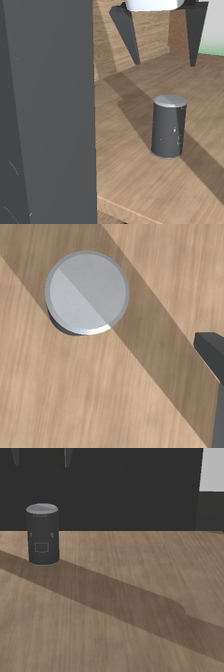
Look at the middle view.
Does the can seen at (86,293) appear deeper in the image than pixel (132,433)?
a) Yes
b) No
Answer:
b
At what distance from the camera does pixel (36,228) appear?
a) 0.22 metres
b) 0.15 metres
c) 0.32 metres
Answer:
c
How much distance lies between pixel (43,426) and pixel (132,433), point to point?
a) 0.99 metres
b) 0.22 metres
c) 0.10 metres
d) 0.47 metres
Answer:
c
